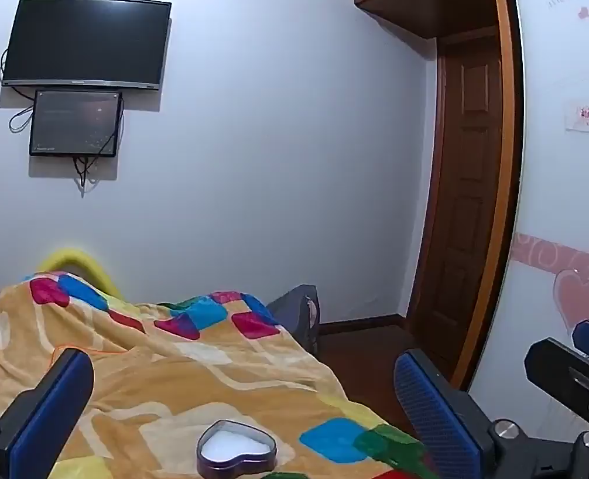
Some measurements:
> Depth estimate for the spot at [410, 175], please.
Its depth is about 2.29 m.
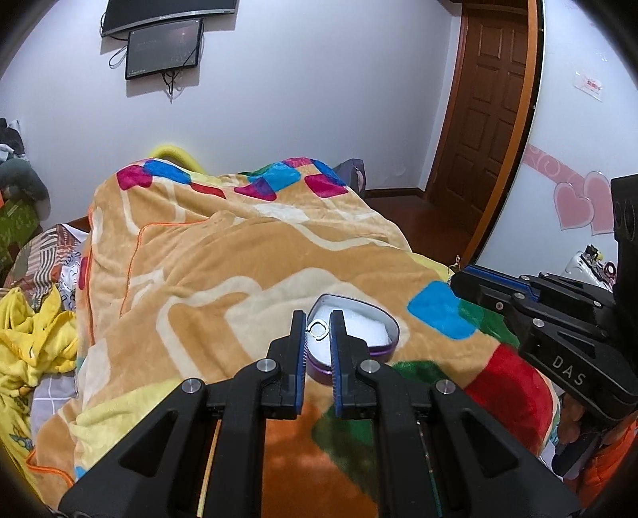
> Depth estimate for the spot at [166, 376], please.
Its depth is about 0.18 m.
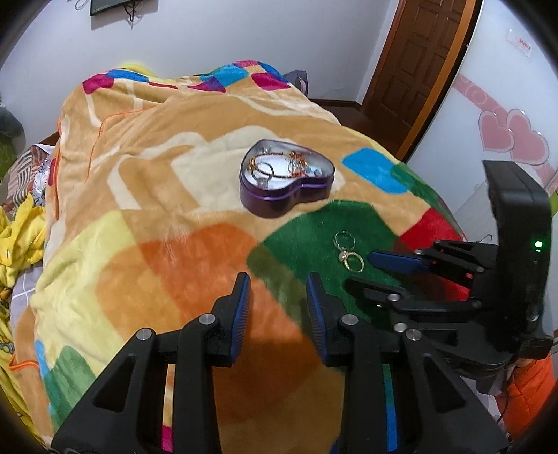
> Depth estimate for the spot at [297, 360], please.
Its depth is about 0.12 m.
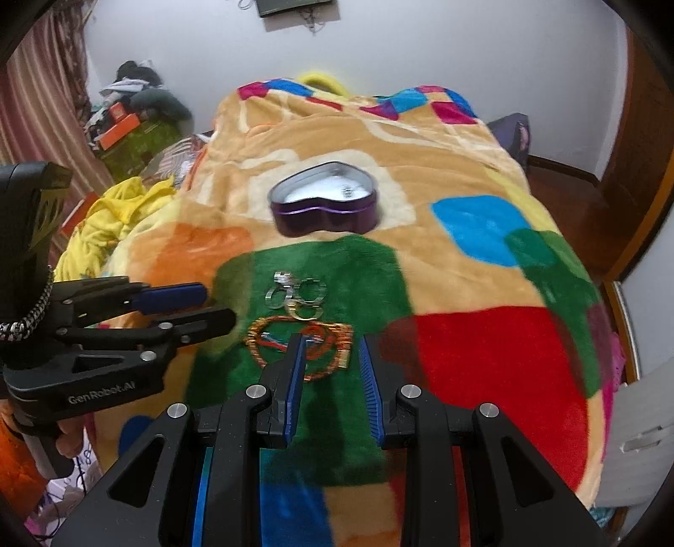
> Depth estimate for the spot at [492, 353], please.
Its depth is about 0.13 m.
